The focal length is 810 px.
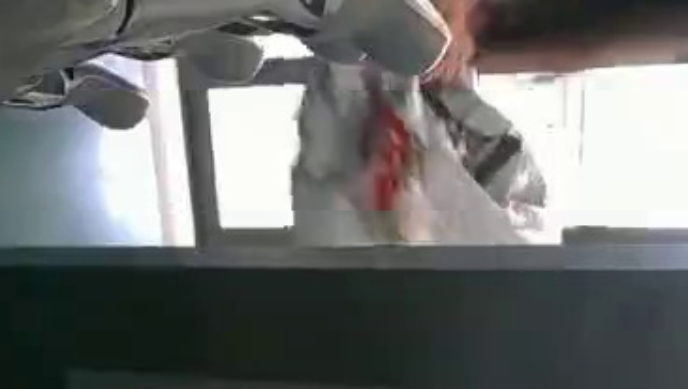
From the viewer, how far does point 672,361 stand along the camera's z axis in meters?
0.28

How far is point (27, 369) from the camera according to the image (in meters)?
0.33

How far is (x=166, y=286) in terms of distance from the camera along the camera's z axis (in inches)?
12.22

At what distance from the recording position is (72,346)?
1.056 feet

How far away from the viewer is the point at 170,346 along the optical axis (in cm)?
31.3

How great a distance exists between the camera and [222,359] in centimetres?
31.0

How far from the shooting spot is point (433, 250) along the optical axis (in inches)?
11.77

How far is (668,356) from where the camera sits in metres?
0.28

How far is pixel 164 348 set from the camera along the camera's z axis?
1.030ft

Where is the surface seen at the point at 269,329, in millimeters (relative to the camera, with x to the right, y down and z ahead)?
(-29, 52, 304)
